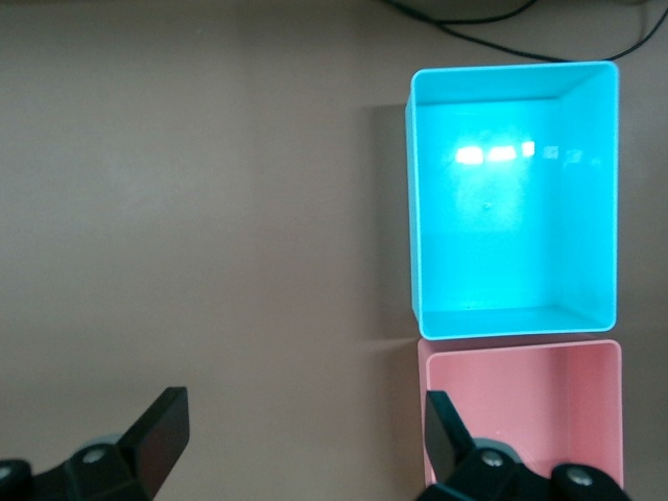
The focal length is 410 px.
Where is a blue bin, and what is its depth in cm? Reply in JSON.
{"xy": [514, 143], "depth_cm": 57.3}
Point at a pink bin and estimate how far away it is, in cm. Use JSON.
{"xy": [539, 394], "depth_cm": 59.3}
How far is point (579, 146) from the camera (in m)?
0.534
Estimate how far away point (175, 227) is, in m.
0.583
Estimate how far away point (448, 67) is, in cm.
56.5
